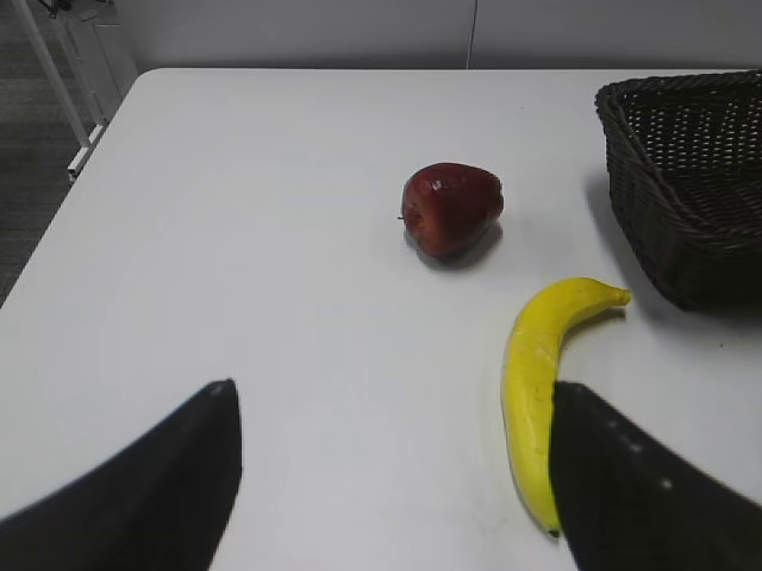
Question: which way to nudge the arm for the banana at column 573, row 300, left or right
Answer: Pretty sure it's right.

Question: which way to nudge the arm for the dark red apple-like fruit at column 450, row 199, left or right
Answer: Pretty sure it's right.

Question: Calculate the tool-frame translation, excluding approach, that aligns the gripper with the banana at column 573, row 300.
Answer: The alignment correction needed for the banana at column 573, row 300 in the gripper frame is 13.0 cm to the right and 9.4 cm down.

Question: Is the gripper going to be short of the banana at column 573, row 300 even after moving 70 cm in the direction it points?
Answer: no

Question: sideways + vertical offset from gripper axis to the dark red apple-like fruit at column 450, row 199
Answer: Move 4.7 cm to the right and 3.5 cm down.

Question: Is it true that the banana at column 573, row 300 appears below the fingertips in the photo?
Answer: No.

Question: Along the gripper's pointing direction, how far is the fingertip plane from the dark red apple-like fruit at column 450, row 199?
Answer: About 34.1 cm, forward only.

